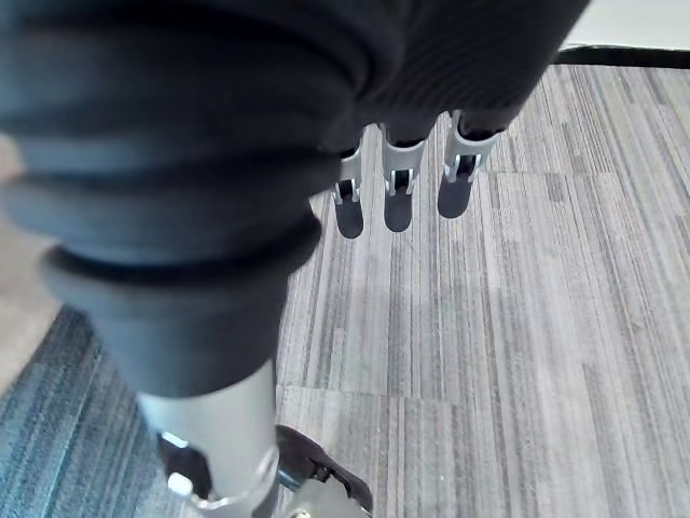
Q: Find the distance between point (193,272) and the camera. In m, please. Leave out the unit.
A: 0.071
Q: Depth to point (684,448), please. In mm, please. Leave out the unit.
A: 473
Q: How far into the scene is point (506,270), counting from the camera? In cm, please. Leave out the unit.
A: 60.3
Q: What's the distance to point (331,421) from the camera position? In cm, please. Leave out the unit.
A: 52.2
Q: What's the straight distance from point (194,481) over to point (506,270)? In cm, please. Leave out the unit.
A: 61.6
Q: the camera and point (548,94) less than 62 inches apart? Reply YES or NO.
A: YES
